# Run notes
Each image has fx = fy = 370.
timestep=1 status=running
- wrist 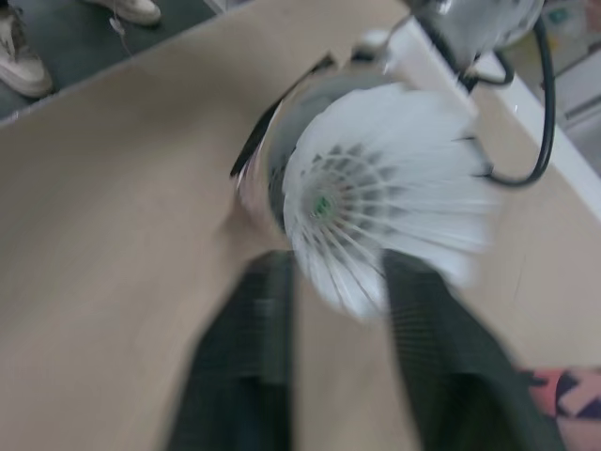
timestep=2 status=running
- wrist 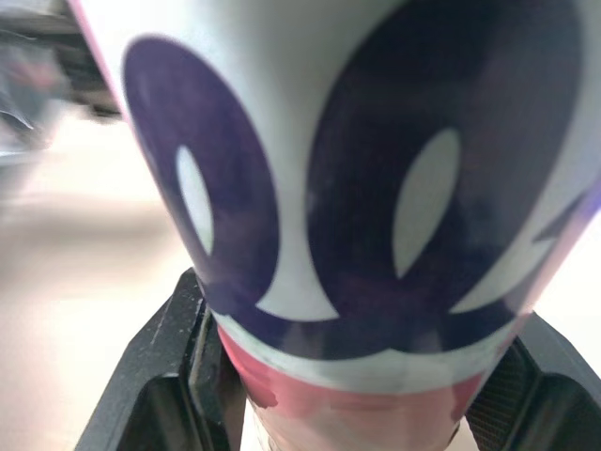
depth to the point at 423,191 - 0.04 m
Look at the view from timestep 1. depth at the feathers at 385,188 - 0.15 m
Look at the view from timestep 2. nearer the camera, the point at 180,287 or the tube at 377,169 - The tube at 377,169
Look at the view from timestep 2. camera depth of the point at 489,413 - 0.07 m
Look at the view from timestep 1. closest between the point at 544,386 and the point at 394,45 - The point at 394,45
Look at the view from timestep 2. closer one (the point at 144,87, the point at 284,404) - The point at 144,87
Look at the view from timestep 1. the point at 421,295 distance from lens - 0.07 m
